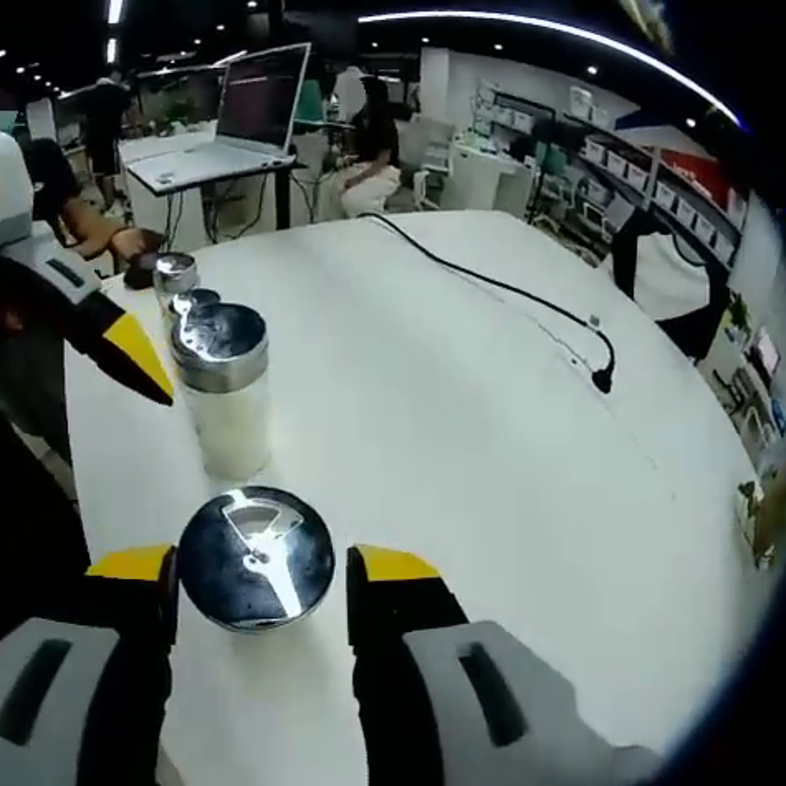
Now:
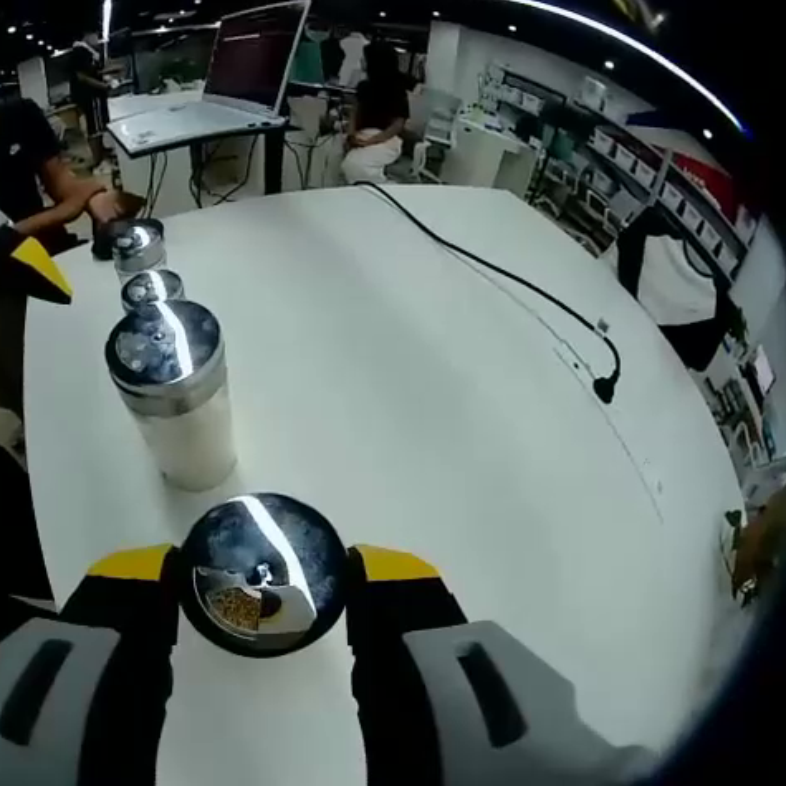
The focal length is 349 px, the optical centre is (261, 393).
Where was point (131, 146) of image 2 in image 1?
[156, 185]
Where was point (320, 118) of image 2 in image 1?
[323, 155]
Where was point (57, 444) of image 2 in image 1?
[101, 447]
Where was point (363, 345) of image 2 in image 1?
[377, 354]
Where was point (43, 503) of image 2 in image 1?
[88, 499]
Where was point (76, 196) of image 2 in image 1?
[100, 233]
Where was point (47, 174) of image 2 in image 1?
[68, 214]
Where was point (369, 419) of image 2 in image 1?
[387, 416]
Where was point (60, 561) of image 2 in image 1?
[104, 551]
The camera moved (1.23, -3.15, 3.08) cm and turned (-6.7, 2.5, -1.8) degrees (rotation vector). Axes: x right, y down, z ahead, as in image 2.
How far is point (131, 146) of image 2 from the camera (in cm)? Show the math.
Same point in image 1: (156, 185)
Lens distortion: too large to triangulate
Depth by eye ≈ 39.0 cm
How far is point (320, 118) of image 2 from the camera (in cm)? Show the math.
Same point in image 1: (323, 155)
Lens distortion: too large to triangulate
Depth by eye ≈ 148.0 cm
